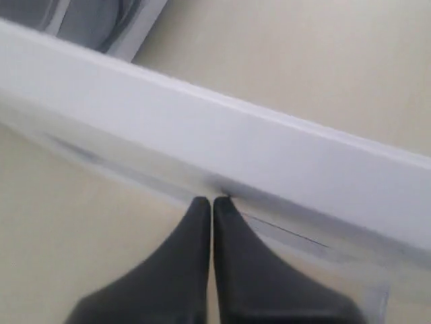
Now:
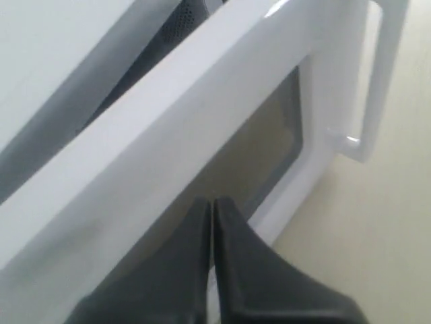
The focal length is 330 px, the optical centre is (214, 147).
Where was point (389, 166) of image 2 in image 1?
out of view
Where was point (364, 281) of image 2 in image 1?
[270, 66]
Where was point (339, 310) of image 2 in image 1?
on the gripper
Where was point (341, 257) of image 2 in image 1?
[256, 52]
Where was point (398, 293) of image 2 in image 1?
[292, 71]
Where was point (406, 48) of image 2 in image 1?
out of view
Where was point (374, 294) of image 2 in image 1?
[275, 73]
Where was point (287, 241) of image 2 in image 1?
[218, 44]
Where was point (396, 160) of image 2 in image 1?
out of view
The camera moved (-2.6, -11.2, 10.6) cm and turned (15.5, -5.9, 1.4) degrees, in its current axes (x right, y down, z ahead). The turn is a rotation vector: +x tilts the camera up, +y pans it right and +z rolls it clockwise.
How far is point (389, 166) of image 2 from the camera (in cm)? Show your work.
Same point in image 1: out of view, so can't triangulate
Depth ≈ 36.1 cm
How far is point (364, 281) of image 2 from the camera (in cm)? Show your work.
Same point in image 1: (270, 66)
Lens distortion: small
With the camera's turn undone = (270, 66) rotated by (-15.5, 5.9, -1.4) degrees = (303, 154)
Parallax in y = 154 - 281 = -127 px
Pixels from centre = 154 - 147 = 7 px
Depth = (focal length · move down - pixels from centre · move ahead) / parallax = (330 · (-11.2) - 7 · 10.6) / (-127) = (-3696 - 74.2) / (-127) = -3770.2 / (-127) = 29.7 cm
